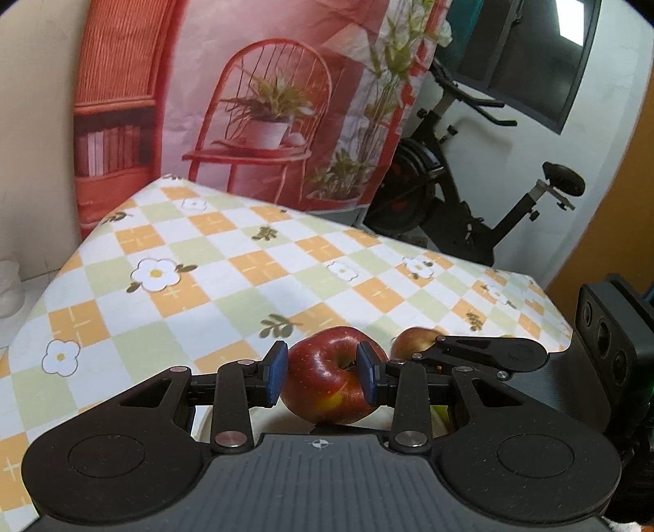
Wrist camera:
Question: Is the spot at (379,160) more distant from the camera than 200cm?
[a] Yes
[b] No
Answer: [b] No

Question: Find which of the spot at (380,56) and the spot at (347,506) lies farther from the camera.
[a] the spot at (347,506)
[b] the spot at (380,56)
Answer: [b] the spot at (380,56)

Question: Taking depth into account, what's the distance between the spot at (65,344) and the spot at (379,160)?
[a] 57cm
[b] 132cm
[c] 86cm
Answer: [b] 132cm

